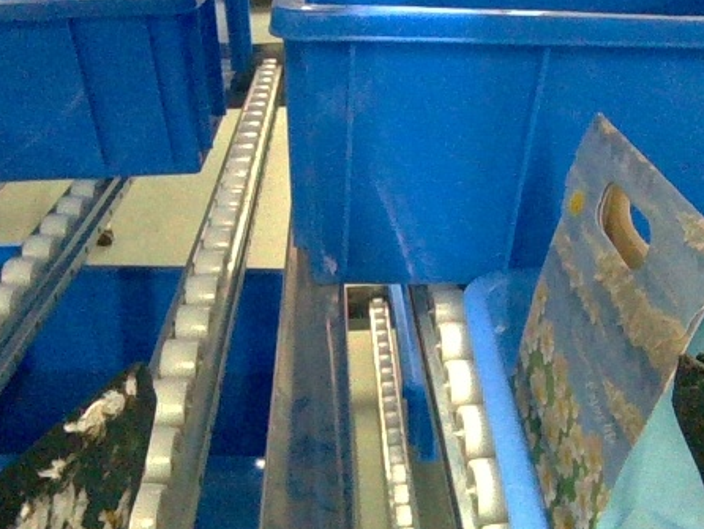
less depth (pixel (458, 419) vs pixel (7, 525))	Pixel (7, 525)
distance from camera to pixel (518, 360)	350mm
pixel (74, 123) depth	584mm
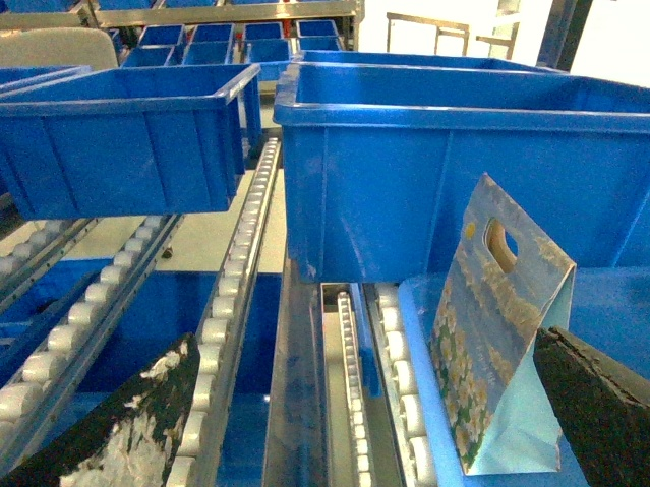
less depth (pixel (604, 399) vs pixel (518, 337))	Pixel (604, 399)
distance from camera to pixel (572, 158)	346mm
pixel (498, 369) depth	220mm
